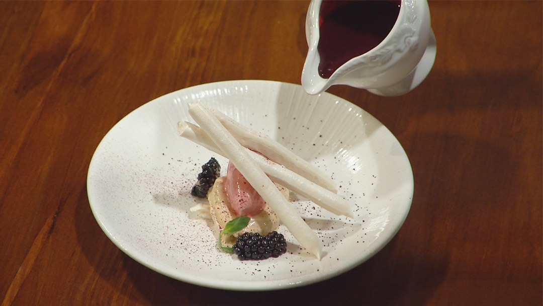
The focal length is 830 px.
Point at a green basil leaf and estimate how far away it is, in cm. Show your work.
Location: (233, 229)
Opposite edges: (219, 247), (244, 216)
Size in pixels = √((244 - 219)² + (247 - 216)²) = 40 px
Real size ≈ 2.6 cm
Depth = focal length × real size / size in pixels = 830 × 2.6 / 40 = 54.0 cm
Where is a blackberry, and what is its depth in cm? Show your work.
Location: (259, 245)
Opposite edges: (232, 248), (286, 243)
Size in pixels = √((286 - 232)² + (248 - 243)²) = 54 px
Real size ≈ 3.5 cm
Depth = focal length × real size / size in pixels = 830 × 3.5 / 54 = 53.8 cm
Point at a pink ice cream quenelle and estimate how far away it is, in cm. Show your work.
Location: (242, 194)
Opposite edges: (228, 163), (255, 215)
Size in pixels = √((255 - 228)² + (215 - 163)²) = 59 px
Real size ≈ 4.0 cm
Depth = focal length × real size / size in pixels = 830 × 4.0 / 59 = 56.3 cm
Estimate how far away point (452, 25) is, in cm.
75.5
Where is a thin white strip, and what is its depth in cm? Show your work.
Location: (276, 174)
Opposite edges: (178, 125), (351, 211)
Size in pixels = √((351 - 178)² + (211 - 125)²) = 193 px
Real size ≈ 13.0 cm
Depth = focal length × real size / size in pixels = 830 × 13.0 / 193 = 55.9 cm
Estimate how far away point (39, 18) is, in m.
0.76
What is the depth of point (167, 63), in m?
0.72
